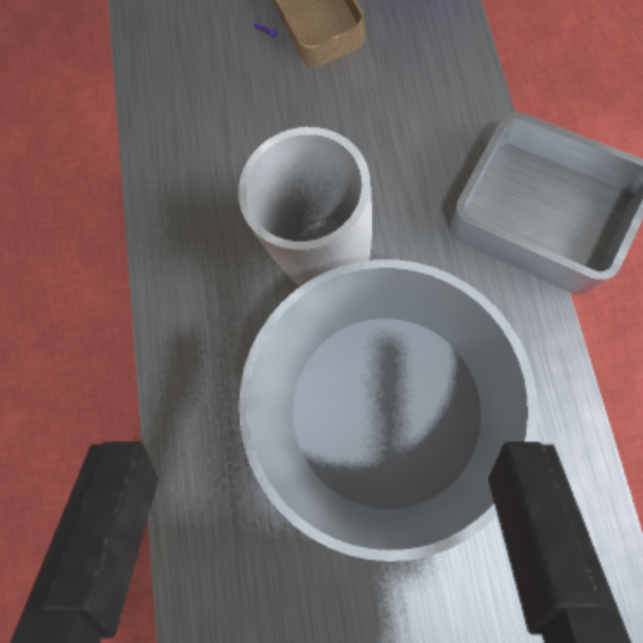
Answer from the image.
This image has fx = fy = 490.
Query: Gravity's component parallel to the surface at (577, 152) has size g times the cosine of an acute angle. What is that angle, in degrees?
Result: 1 deg
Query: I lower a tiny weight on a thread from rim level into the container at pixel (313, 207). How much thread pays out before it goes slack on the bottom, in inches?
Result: 3 inches
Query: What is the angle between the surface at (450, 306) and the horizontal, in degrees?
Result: 89 deg
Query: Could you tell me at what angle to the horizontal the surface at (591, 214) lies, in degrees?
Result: 0 deg
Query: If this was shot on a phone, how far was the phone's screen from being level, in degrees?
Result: 15 deg
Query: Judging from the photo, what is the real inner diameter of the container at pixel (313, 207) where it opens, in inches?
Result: 2 inches
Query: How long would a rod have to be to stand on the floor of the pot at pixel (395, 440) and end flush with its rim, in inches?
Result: 3 inches
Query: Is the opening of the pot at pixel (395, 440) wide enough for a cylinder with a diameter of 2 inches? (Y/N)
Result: Y
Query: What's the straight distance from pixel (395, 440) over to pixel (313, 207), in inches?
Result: 5 inches
